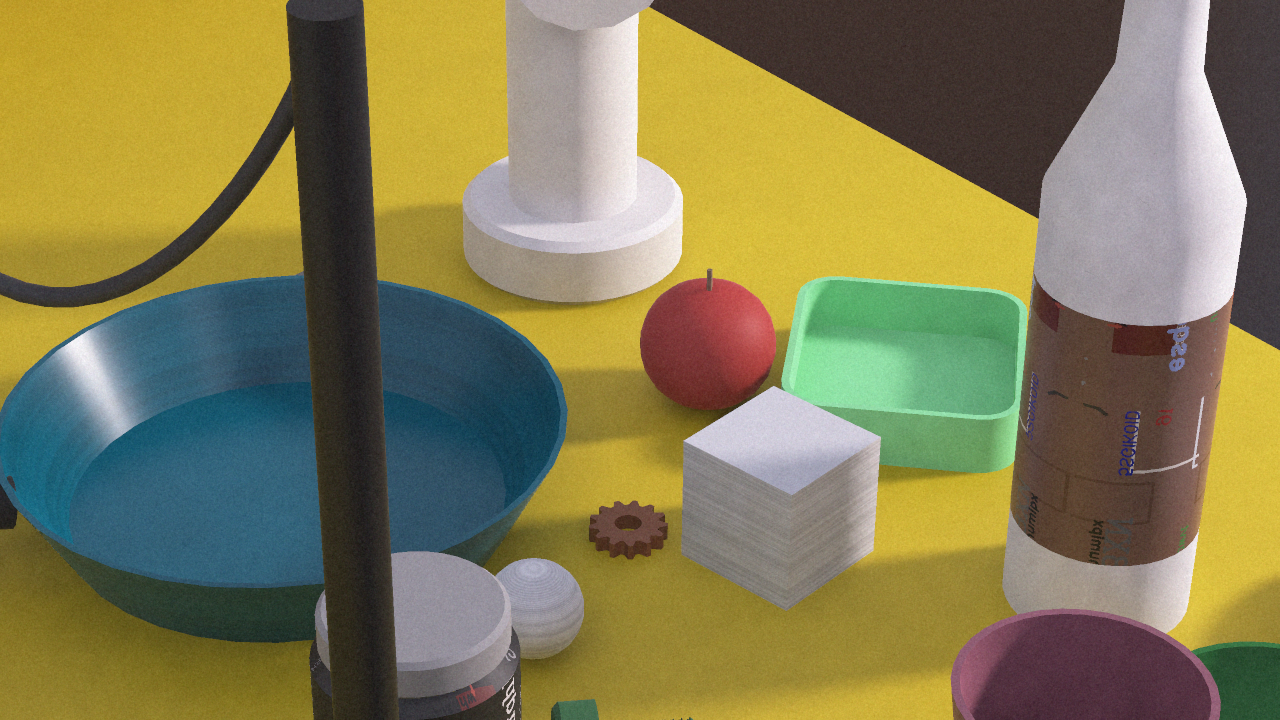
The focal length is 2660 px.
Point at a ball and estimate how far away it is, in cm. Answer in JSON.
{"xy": [542, 606], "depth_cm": 103.0}
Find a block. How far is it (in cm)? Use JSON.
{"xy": [779, 496], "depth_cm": 105.8}
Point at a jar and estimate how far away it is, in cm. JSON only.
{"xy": [440, 643], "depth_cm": 87.3}
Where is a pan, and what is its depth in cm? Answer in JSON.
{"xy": [230, 451], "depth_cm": 117.1}
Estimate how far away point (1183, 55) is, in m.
0.953
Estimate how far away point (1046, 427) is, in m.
1.029
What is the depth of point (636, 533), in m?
1.116
